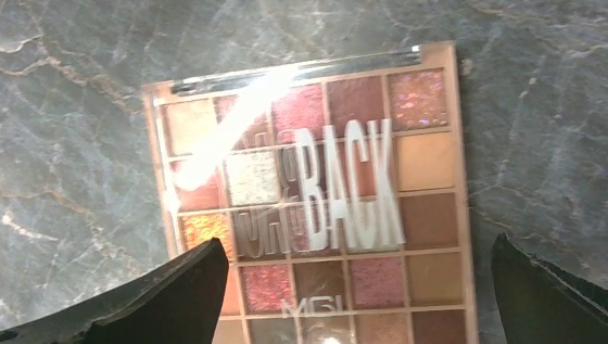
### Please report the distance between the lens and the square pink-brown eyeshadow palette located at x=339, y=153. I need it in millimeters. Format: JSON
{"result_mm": 155}

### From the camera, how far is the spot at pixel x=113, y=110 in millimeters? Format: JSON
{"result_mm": 179}

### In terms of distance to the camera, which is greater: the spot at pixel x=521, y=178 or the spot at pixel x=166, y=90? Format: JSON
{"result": "spot at pixel x=166, y=90"}

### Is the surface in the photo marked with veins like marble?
Yes, it is.

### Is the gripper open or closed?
It is open.

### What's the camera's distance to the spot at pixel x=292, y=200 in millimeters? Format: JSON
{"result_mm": 161}

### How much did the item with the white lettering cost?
The photo can't show that.

